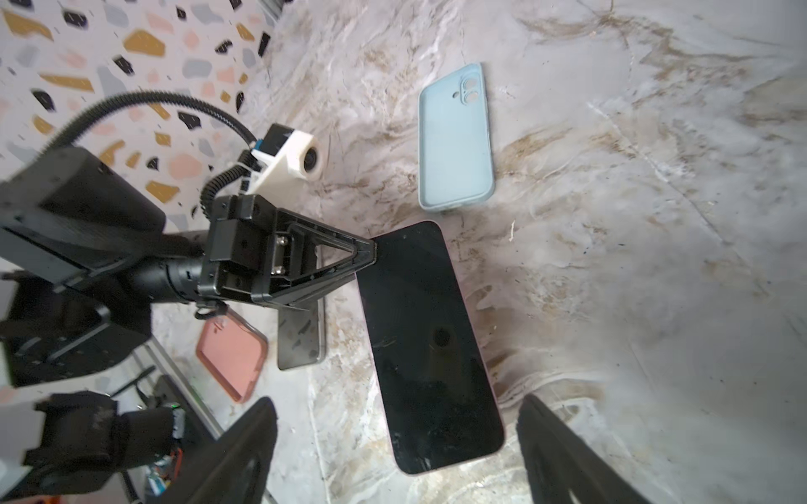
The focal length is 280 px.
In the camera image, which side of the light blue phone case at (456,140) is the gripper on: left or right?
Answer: Left.
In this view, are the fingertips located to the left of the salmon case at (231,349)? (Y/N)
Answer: N.
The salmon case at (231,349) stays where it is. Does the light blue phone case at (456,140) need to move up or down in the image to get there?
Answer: Down.
